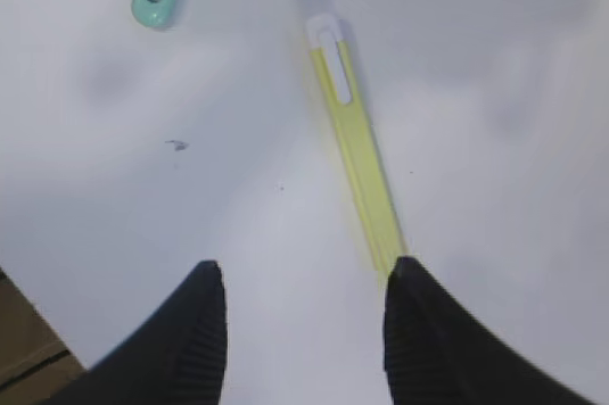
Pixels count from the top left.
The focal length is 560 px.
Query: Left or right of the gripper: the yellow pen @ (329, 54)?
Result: right
